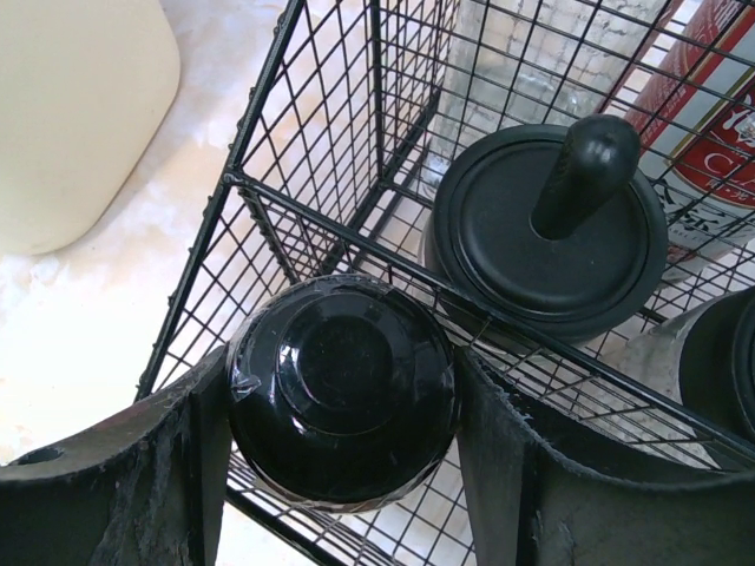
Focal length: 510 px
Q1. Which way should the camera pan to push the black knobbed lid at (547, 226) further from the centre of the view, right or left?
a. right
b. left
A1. b

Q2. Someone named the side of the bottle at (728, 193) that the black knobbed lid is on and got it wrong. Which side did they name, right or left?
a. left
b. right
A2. b

